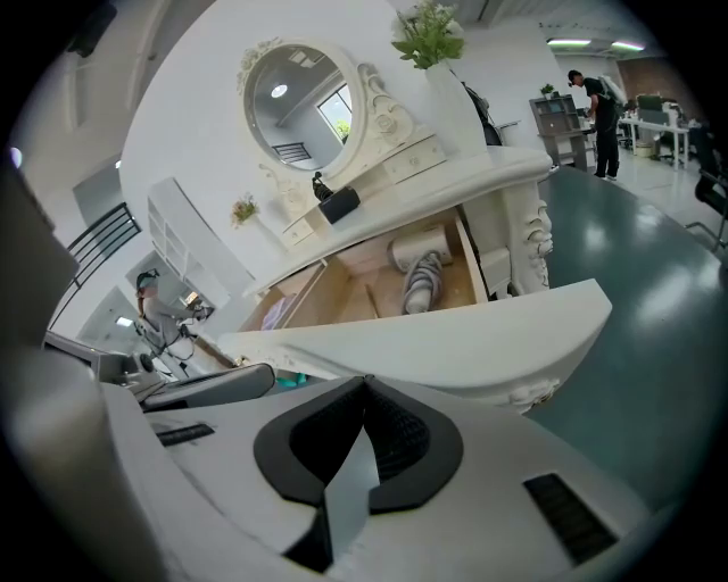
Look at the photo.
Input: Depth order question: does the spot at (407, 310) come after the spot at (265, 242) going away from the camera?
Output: No
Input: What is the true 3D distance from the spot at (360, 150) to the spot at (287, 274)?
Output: 49.4 centimetres
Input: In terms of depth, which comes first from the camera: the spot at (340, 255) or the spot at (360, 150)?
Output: The spot at (340, 255)
